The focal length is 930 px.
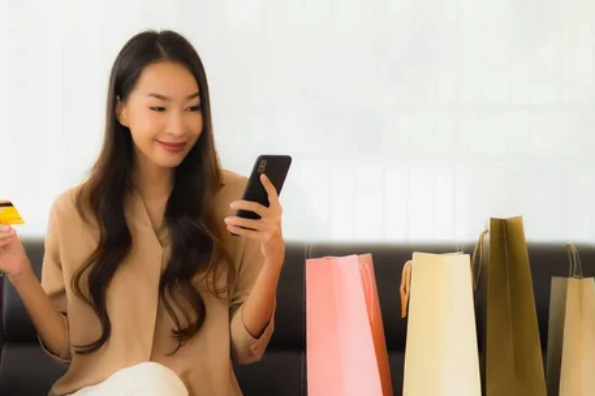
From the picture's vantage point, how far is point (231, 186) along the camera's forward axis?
209 cm

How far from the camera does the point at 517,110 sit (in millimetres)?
2770

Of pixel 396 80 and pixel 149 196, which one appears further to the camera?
pixel 396 80

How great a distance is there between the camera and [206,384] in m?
1.97

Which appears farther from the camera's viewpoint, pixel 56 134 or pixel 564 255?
pixel 56 134

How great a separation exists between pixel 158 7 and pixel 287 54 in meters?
0.40

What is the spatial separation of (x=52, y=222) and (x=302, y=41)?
104 cm

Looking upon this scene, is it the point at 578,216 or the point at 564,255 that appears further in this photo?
the point at 578,216

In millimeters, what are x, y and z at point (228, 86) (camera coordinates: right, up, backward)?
(-204, 328, -2760)

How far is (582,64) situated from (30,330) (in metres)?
1.72

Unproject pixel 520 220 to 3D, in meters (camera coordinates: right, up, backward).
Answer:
(0.45, -0.05, -1.90)

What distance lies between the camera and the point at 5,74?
110 inches

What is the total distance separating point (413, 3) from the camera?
108 inches

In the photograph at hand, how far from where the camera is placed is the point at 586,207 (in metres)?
2.78

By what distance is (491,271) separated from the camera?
1.88 meters

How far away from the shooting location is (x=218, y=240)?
2.00 metres

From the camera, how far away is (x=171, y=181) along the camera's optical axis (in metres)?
2.08

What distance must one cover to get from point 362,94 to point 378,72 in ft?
0.26

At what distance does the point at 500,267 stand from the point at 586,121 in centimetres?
104

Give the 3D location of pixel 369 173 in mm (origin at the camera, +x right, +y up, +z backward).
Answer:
(212, 71, -2775)

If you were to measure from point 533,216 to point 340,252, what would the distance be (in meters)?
0.76
